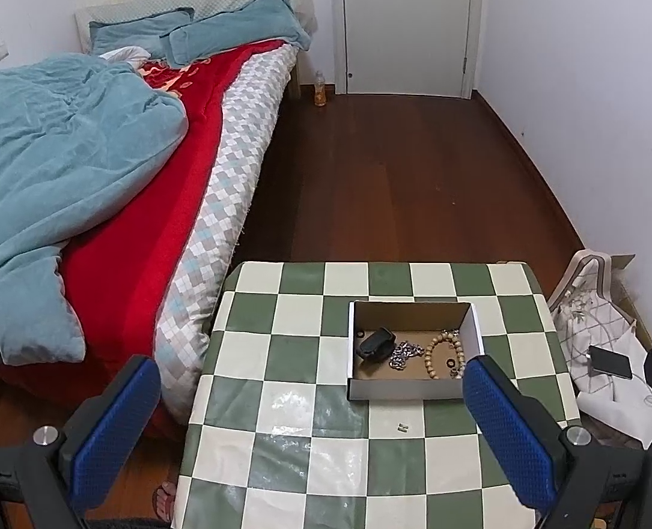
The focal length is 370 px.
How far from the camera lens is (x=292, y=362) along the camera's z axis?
0.54 m

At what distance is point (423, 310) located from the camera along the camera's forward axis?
525 mm

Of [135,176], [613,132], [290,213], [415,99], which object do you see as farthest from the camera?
[415,99]

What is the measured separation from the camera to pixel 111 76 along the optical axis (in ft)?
2.83

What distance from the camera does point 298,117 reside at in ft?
6.76

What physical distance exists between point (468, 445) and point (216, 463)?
339 mm

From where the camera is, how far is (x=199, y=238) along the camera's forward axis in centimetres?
70.2

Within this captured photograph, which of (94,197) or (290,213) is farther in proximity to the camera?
(290,213)

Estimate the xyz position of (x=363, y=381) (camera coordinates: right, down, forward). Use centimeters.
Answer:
(4.7, 14.7, 44.6)

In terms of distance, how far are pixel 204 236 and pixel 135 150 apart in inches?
11.52

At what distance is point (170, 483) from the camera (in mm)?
772

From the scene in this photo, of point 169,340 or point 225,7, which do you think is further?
point 225,7

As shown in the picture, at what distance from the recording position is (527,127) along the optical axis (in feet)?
5.16

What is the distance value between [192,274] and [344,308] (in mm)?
280

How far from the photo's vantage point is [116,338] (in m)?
0.52

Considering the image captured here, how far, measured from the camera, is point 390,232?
136.9cm

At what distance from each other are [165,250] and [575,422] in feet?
2.49

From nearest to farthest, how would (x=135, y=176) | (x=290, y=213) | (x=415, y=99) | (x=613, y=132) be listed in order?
1. (x=135, y=176)
2. (x=613, y=132)
3. (x=290, y=213)
4. (x=415, y=99)

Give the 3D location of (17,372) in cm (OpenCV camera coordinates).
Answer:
(-70.2, 26.0, 59.9)

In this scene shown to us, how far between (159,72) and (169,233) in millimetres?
1341

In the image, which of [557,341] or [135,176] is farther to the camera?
[135,176]

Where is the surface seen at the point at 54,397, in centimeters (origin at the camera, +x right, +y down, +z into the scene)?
(-63.5, 32.5, 65.5)

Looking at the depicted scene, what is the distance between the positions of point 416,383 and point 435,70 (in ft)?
7.52
